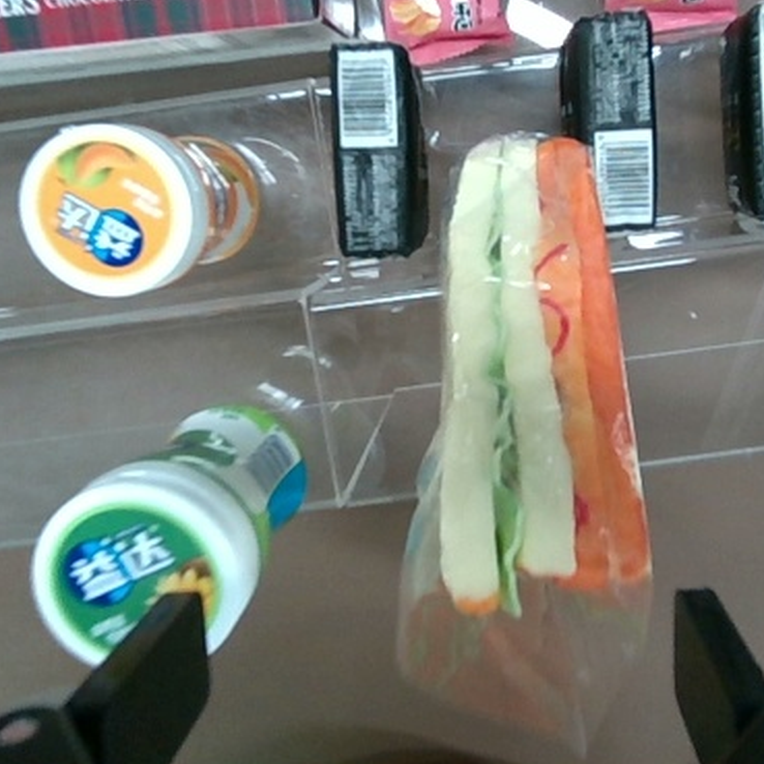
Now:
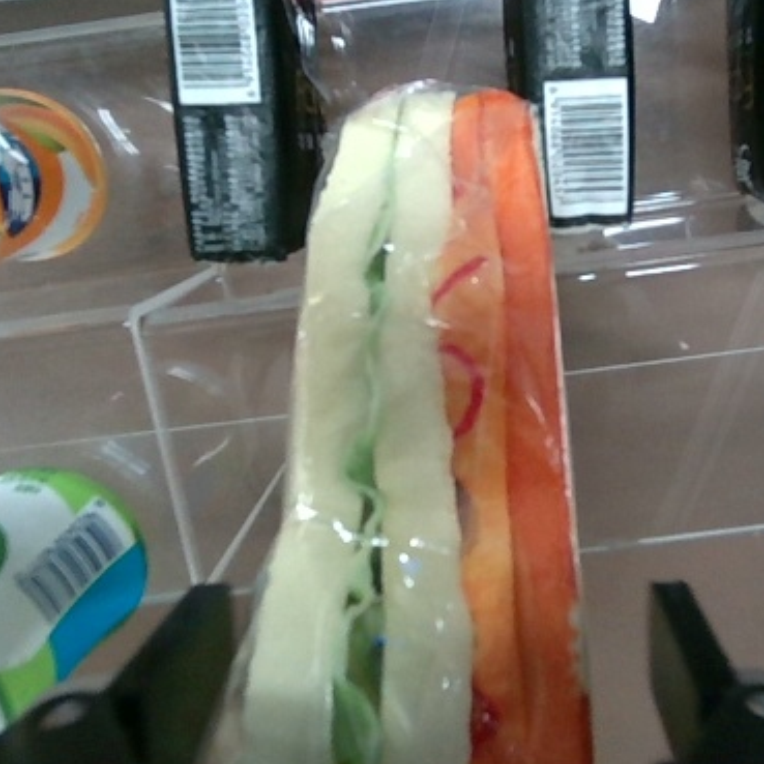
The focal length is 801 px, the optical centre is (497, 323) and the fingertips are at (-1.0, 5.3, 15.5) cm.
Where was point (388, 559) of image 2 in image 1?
[518, 421]
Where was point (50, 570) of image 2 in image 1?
[259, 465]
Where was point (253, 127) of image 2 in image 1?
[392, 163]
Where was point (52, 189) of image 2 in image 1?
[232, 208]
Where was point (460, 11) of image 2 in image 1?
[523, 78]
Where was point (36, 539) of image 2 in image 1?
[246, 446]
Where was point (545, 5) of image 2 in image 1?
[595, 80]
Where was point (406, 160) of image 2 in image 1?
[509, 184]
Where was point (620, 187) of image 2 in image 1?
[647, 204]
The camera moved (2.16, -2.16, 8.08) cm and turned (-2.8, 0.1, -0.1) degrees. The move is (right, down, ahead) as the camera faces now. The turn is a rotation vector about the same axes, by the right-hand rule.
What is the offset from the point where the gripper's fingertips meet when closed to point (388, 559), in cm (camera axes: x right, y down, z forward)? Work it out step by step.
In image 1: (518, 421)
Lens distortion: small
Corrected for the turn = (518, 421) rotated by (2.8, -0.1, 0.1) degrees = (516, 382)
Disparity in y = 382 - 559 = -177 px
Pixels from centre = 382 - 323 = 59 px
Depth = (focal length * move down - pixels from centre * move ahead) / disparity = (801 * (-2.16) - 59 * 8.08) / (-177) = (-1730.16 - 476.72) / (-177) = -2206.88 / (-177) = 12.5 cm
Right of the camera = (x - centre x) * depth / focal length = (388 - 497) * 12.5 / 801 = -1.7 cm
Down from the camera = (y - centre y) * depth / focal length = (559 - 323) * 12.5 / 801 = 3.7 cm
From the fingertips = (right, down, depth) - fingertips = (-1.7, 3.7, 12.5) - (-1.0, 5.3, 15.5) = (-0.7, -1.6, -3.0) cm
Between the fingers? no
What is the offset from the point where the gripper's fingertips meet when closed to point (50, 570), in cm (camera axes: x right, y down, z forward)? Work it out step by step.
In image 1: (259, 465)
Lens distortion: small
Corrected for the turn = (259, 465) rotated by (2.8, -0.1, 0.1) degrees = (259, 425)
Disparity in x = 259 - 50 = 209 px
Pixels from centre = 259 - 497 = -238 px
Depth = (focal length * move right - pixels from centre * move ahead) / disparity = (801 * 2.16 - (-238) * 8.08) / 209 = (1730.16 - (-1923.04)) / 209 = 3653.2 / 209 = 17.5 cm
Right of the camera: about -9.9 cm
Down from the camera: about 5.5 cm
From the fingertips = (right, down, depth) - fingertips = (-9.9, 5.5, 17.5) - (-1.0, 5.3, 15.5) = (-8.9, 0.2, 2.0) cm
Between the fingers? no
